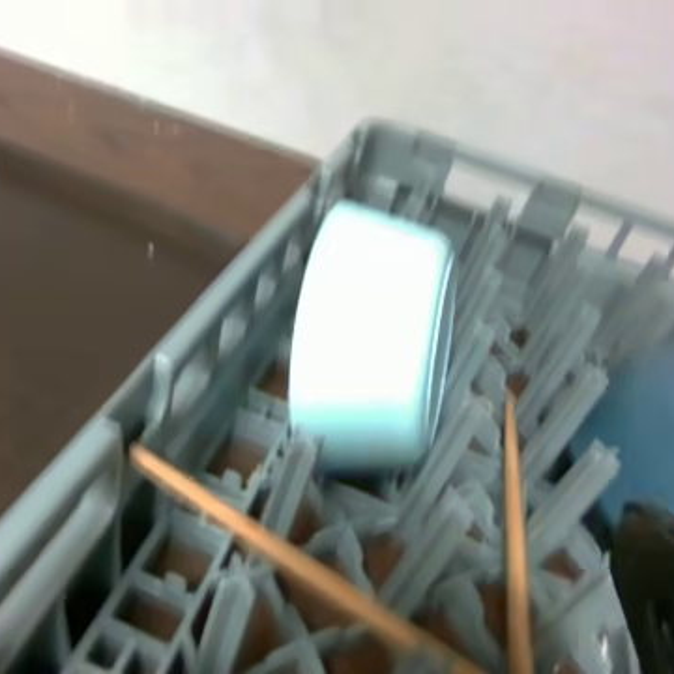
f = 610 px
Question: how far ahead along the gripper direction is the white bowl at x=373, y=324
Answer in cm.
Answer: 12.7 cm

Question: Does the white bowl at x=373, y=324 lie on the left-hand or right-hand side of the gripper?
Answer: right

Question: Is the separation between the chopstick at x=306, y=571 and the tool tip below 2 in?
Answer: no

